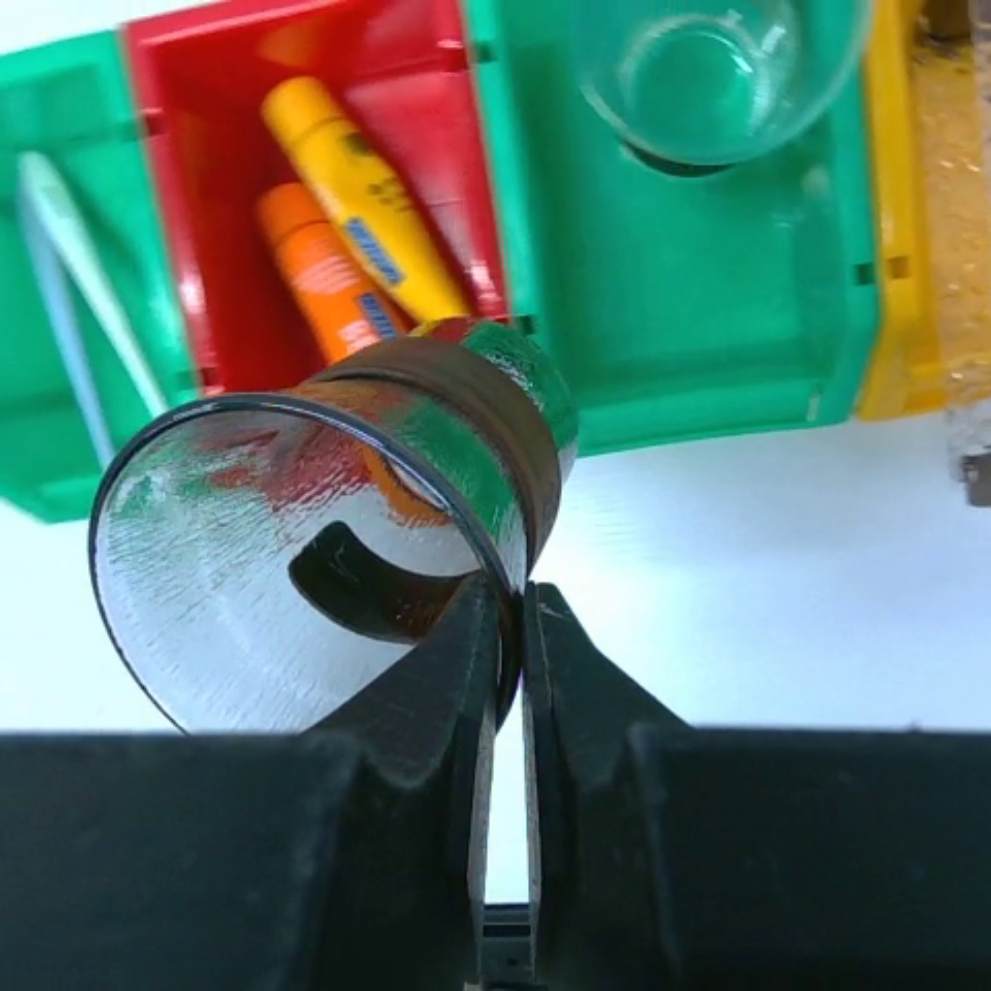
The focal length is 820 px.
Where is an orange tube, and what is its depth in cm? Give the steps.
Location: (347, 310)
Edge pixels: (290, 285), (350, 254)
Apparent span = sqrt((350 - 290)**2 + (285 - 254)**2) = 68 px
Physical span ~ 2.7 cm
Depth = focal length * physical span / apparent span = 820 * 2.7 / 68 = 32.6 cm
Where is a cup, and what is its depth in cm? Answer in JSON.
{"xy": [705, 83], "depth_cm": 31.7}
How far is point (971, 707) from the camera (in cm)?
36.9
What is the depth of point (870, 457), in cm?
35.1
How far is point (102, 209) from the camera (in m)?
0.369
